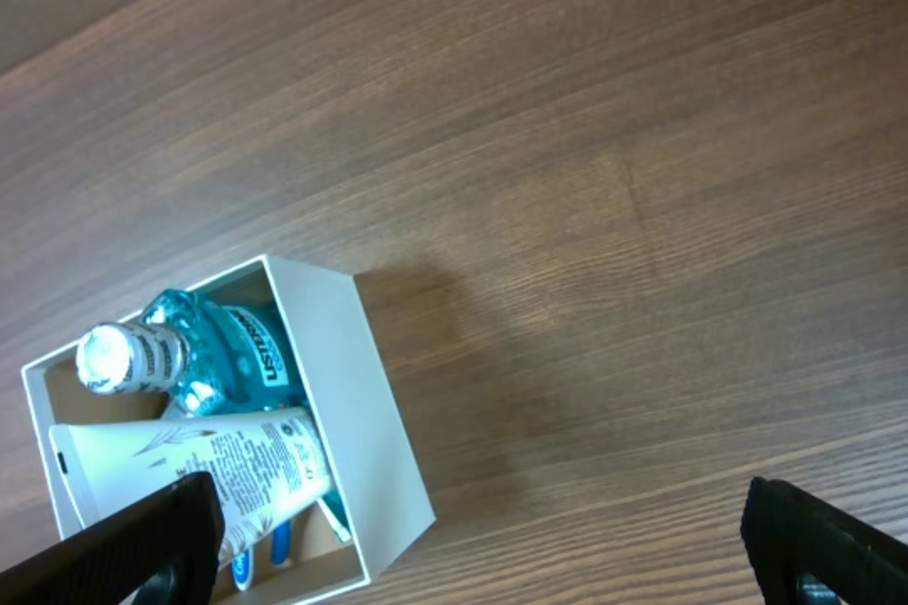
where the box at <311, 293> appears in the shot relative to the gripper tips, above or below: above
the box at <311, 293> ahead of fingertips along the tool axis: 232 mm
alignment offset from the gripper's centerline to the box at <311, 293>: left: 114 mm, down: 63 mm
